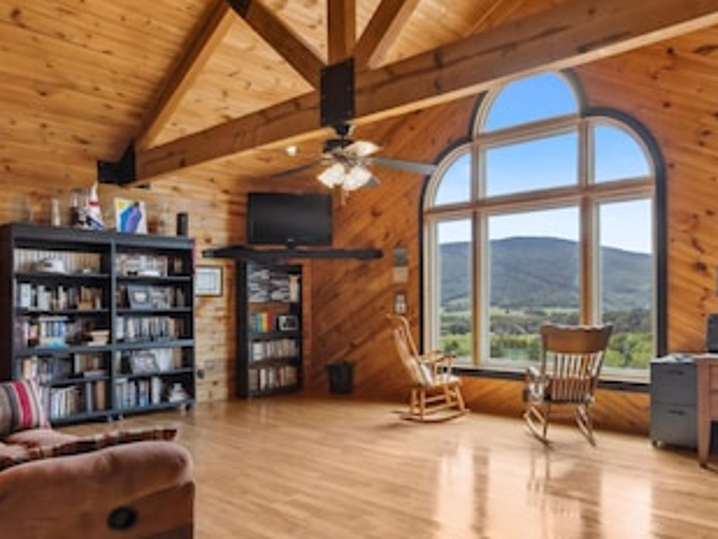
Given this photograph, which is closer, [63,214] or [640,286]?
[640,286]

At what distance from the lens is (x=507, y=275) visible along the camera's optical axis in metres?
6.37

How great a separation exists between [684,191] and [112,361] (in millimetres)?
5556

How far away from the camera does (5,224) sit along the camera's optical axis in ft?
20.7

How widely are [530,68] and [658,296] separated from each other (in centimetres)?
246

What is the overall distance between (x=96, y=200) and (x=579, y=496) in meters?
5.36

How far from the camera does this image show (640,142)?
16.7ft

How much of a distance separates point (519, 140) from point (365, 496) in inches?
157

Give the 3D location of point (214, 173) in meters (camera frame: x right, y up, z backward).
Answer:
(-1.56, 1.08, -7.65)

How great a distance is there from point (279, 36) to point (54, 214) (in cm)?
292

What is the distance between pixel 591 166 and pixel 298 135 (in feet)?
8.67

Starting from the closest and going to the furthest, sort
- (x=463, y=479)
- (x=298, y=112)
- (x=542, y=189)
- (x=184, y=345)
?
(x=463, y=479) < (x=298, y=112) < (x=542, y=189) < (x=184, y=345)

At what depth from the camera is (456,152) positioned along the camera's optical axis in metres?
6.68

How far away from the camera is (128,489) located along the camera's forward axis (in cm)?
211

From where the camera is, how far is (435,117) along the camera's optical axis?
6851 millimetres

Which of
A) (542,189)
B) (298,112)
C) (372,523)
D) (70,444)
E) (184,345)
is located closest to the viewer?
(70,444)

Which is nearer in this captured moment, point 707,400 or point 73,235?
point 707,400

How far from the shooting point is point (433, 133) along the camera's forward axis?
6868 mm

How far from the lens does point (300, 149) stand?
306 inches

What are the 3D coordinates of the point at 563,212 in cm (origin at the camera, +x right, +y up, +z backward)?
(202, 55, -576)

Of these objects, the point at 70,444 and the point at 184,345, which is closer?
the point at 70,444

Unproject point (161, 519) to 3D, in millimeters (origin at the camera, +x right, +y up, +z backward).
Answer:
(-632, -842, -2172)

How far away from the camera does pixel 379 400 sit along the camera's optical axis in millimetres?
7017
